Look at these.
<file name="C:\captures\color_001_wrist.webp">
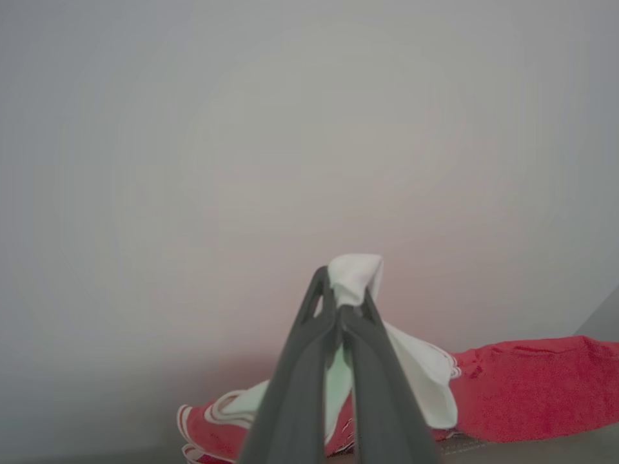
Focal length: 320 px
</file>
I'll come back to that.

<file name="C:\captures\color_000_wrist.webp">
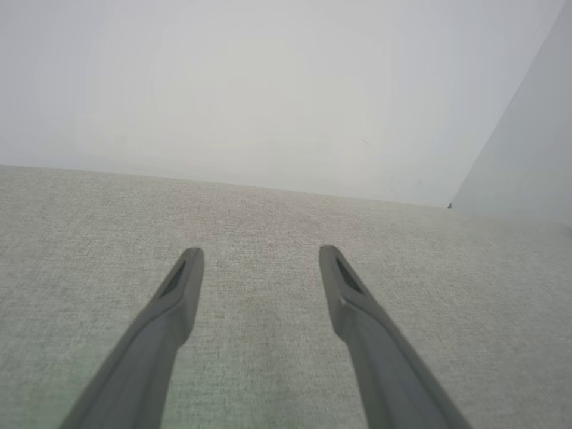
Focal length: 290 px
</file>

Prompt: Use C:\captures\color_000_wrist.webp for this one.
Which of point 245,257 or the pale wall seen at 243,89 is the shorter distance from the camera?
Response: Point 245,257

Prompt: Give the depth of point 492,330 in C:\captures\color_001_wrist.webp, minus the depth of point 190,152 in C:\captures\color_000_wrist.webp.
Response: -0.11m

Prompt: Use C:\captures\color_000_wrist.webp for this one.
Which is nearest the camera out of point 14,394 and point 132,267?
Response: Point 14,394

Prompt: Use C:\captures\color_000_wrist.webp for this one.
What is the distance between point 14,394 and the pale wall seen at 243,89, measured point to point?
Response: 0.42m

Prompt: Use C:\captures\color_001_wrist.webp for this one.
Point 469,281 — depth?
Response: 0.34m

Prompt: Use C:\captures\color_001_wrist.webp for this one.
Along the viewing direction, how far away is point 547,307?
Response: 0.35m

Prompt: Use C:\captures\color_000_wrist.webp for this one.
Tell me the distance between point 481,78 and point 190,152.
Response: 0.51m

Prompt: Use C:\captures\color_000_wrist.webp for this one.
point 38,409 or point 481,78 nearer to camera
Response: Point 38,409

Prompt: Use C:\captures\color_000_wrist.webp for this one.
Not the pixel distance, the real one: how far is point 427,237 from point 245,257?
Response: 0.16m

